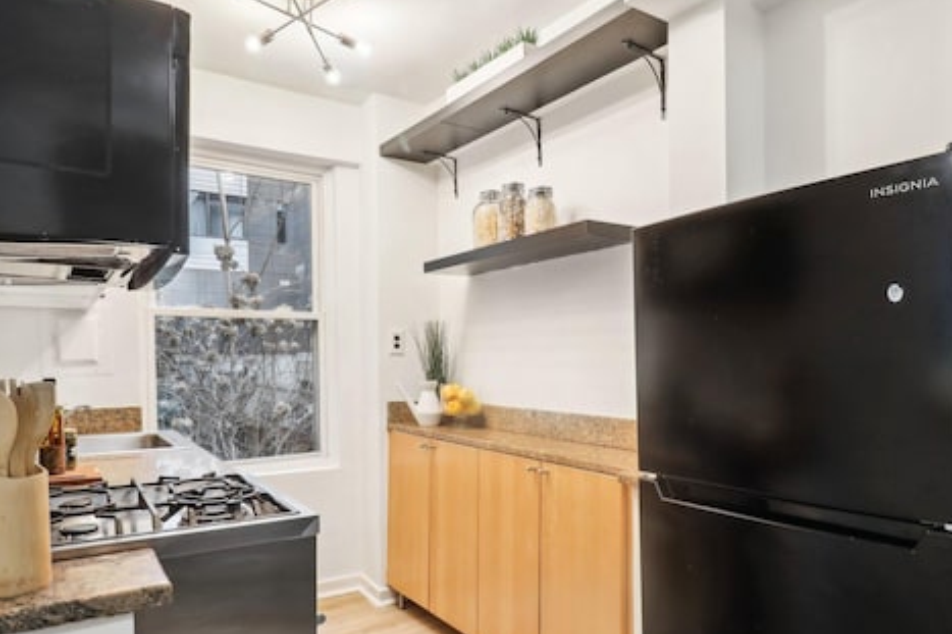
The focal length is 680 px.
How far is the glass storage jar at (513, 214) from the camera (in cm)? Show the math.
Edges: (511, 182), (511, 239)
True span ≈ 24.4 cm
Span in the image = 239 - 182 = 57 px
Distance from the camera = focal length · true span / span in the image = 680 · 24.4 / 57 = 291.1 cm
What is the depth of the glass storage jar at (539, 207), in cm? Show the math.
Edges: (538, 185), (540, 232)
True span ≈ 19.6 cm
Span in the image = √((540 - 538)² + (232 - 185)²) = 47 px
Distance from the camera = focal length · true span / span in the image = 680 · 19.6 / 47 = 283.6 cm
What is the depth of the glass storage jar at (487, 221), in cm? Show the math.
Edges: (486, 189), (485, 245)
True span ≈ 24.7 cm
Span in the image = √((486 - 485)² + (245 - 189)²) = 56 px
Distance from the camera = focal length · true span / span in the image = 680 · 24.7 / 56 = 299.9 cm
